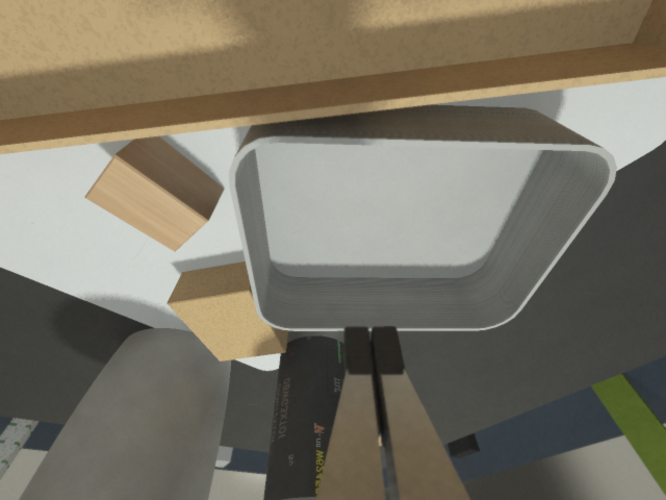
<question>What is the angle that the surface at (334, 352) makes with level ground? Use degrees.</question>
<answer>90</answer>
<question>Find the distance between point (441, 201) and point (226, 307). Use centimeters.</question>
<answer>16.5</answer>
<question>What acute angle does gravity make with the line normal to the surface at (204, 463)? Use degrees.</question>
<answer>89</answer>
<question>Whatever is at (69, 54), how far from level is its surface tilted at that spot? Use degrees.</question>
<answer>0</answer>
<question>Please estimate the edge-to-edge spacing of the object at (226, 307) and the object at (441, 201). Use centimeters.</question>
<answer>0.8</answer>
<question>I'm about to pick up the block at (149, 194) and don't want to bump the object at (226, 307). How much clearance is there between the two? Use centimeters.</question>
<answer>4.5</answer>
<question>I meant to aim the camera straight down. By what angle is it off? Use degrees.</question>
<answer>41</answer>
